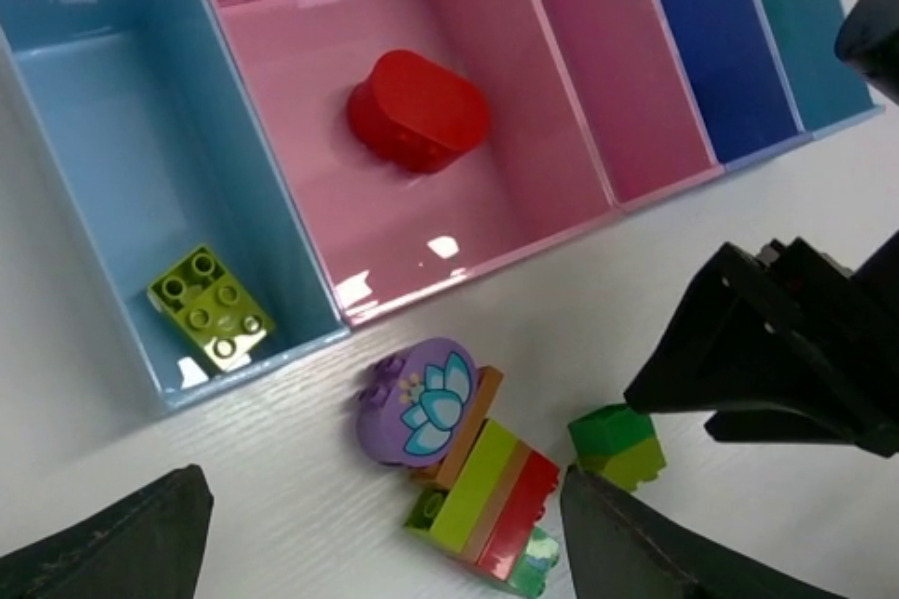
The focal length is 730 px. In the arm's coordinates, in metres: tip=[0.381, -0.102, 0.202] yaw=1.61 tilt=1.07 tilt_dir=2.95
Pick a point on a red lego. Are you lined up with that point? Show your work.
Red lego: pixel (417, 114)
Where the gripper would land if lowered straight down: (232, 498)
Gap right in the picture ~ 0.074 m
Gap up in the picture ~ 0.177 m
Picture right, in the arm's axes = (cos(yaw), sin(yaw)) = (cos(1.61), sin(1.61)) = (-0.039, 0.999)
Picture up, in the arm's axes = (-sin(yaw), cos(yaw)) = (-0.999, -0.039)
Move = gap right * picture right + gap up * picture up = 0.074 * (-0.039, 0.999) + 0.177 * (-0.999, -0.039) = (-0.180, 0.067) m
Goal = tip + move = (0.381, -0.102) + (-0.180, 0.067) = (0.201, -0.035) m
Distance to move = sqrt((-0.180)**2 + 0.067**2) = 0.192 m
Lined up (within 0.02 m)? 0.192 >= 0.02, so no
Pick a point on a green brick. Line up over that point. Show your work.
Green brick: pixel (613, 430)
Where the gripper would land if lowered straight down: (232, 498)
Gap right in the picture ~ 0.190 m
Gap up in the picture ~ 0.034 m
Picture right, in the arm's axes = (cos(yaw), sin(yaw)) = (cos(1.61), sin(1.61)) = (-0.039, 0.999)
Picture up, in the arm's axes = (-sin(yaw), cos(yaw)) = (-0.999, -0.039)
Move = gap right * picture right + gap up * picture up = 0.190 * (-0.039, 0.999) + 0.034 * (-0.999, -0.039) = (-0.041, 0.188) m
Goal = tip + move = (0.381, -0.102) + (-0.041, 0.188) = (0.340, 0.086) m
Distance to move = sqrt((-0.041)**2 + 0.188**2) = 0.192 m
Already lined up (within 0.02 m)? 0.192 >= 0.02, so no
